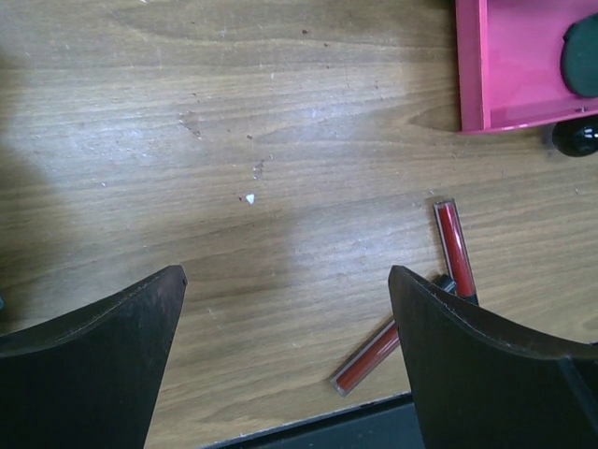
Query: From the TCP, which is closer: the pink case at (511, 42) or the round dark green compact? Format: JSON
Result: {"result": "pink case"}
